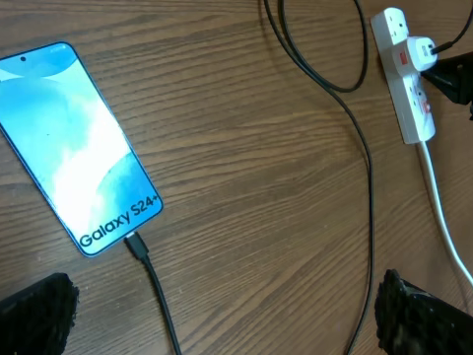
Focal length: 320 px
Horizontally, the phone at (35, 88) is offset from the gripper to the left.
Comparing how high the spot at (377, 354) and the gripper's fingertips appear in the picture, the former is lower.
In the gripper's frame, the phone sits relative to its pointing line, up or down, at 28 millimeters up.
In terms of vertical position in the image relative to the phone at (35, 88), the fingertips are further down.
